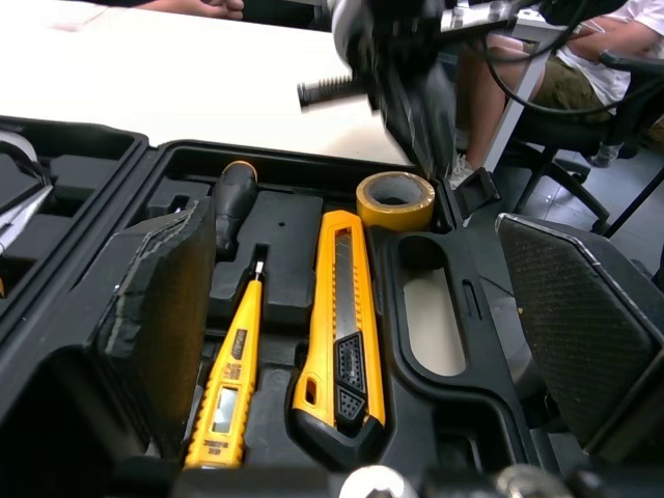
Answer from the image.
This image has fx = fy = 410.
How much distance separates the camera from the yellow tape roll at pixel <395, 197>?
251 mm

Depth of the point at <130, 217> from the viewer?
211 mm

Please estimate how far the yellow tape roll at pixel <395, 197> lies from the point at <130, 217>.
150 mm

Is the point at <372, 424> nearer the camera than the point at <304, 95>, or is it the reverse?
the point at <372, 424>

What's the z-distance of the point at <436, 243> from the camera?
222 mm

